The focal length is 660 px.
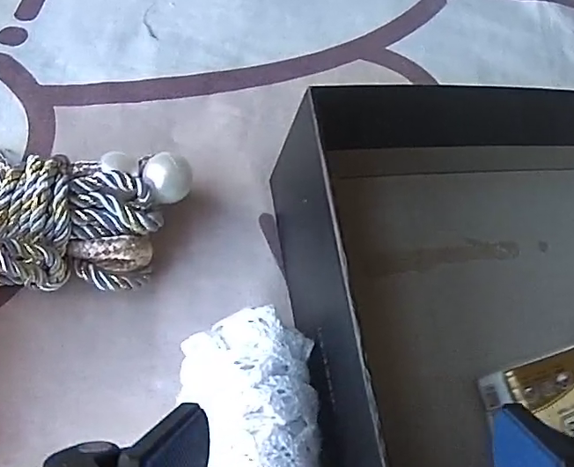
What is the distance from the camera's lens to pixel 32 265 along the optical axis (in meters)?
0.214

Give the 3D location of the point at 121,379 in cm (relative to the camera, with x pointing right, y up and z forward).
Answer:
(-6.1, -5.3, 23.2)

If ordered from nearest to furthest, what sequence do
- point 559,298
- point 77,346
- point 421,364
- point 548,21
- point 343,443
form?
point 343,443
point 77,346
point 421,364
point 559,298
point 548,21

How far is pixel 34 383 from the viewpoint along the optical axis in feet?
0.737

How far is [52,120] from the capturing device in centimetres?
26.5

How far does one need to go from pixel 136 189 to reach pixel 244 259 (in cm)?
5.4

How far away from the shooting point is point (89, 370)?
231 mm

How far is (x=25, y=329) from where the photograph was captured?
0.231 meters

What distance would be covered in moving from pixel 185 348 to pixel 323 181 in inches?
2.83

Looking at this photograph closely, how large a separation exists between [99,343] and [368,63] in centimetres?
17.9

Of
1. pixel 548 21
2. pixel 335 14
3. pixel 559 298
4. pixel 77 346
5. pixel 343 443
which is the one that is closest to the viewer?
pixel 343 443

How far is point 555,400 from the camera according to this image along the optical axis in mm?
230

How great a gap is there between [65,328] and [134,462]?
5.63 inches

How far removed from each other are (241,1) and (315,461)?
21.7cm

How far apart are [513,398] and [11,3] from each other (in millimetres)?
284

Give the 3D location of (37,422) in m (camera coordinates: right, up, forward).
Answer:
(-0.092, -0.067, 0.220)

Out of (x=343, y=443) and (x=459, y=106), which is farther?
(x=459, y=106)

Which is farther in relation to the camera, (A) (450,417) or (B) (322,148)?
(A) (450,417)

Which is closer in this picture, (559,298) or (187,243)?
(187,243)

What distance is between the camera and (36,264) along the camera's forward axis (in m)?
0.215

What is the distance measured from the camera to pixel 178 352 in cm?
24.0

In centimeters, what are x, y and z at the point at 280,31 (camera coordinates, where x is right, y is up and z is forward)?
(-0.4, 9.7, 30.5)

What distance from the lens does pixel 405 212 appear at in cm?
27.8
